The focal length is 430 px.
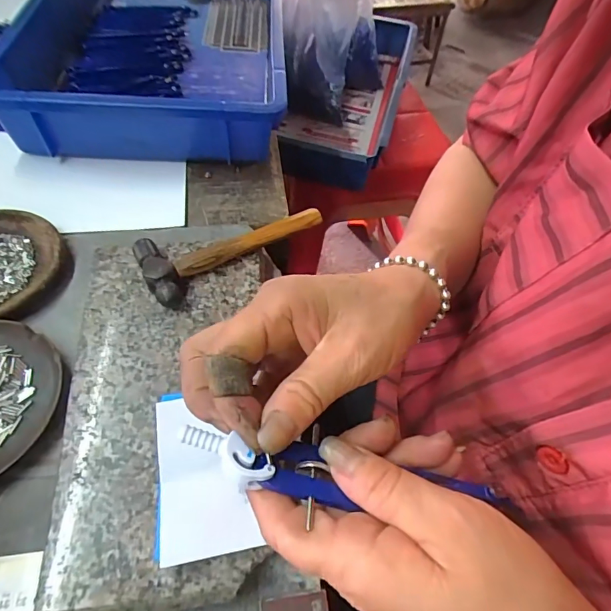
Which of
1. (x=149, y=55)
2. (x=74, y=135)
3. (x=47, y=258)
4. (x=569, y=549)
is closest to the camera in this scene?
(x=569, y=549)

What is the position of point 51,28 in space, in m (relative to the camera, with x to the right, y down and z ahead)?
(-0.323, -0.352, 0.518)

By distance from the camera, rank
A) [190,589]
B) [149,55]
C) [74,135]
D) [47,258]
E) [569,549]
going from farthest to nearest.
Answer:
[149,55] > [74,135] > [47,258] > [190,589] > [569,549]

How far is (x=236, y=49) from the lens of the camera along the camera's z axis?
1.923 feet

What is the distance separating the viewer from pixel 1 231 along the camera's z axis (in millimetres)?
367

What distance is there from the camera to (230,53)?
1.904 feet

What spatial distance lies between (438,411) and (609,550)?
9.6 cm

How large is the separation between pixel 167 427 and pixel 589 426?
0.741ft

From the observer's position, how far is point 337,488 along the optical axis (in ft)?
0.628

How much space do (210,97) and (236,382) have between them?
459mm

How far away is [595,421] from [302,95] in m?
0.656

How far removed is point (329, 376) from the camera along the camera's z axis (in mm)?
189

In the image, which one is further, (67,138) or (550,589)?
(67,138)

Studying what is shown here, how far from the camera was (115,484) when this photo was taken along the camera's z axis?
25.6cm

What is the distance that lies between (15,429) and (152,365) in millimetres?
96

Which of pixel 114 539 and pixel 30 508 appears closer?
pixel 114 539

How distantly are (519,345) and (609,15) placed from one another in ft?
0.497

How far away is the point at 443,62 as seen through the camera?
185.8 centimetres

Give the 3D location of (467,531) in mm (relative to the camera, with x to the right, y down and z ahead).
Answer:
(58, 81, 161)

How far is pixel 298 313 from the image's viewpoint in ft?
0.634

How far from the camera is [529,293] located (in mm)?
207

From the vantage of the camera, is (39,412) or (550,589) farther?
(39,412)

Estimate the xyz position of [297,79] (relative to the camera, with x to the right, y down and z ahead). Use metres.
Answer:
(-0.013, -0.366, 0.676)
